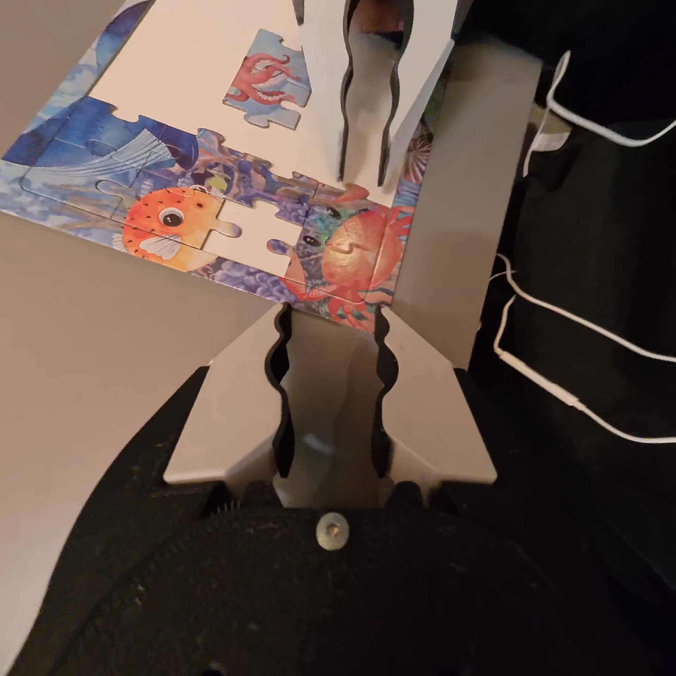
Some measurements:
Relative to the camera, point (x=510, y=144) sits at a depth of 21 centimetres.
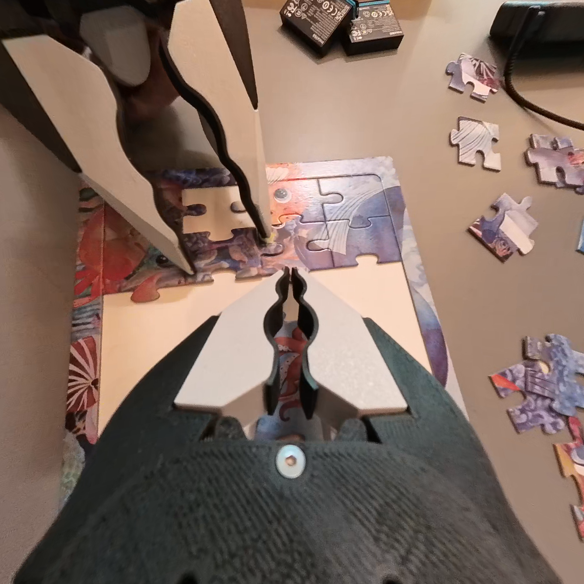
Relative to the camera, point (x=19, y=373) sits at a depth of 13 centimetres.
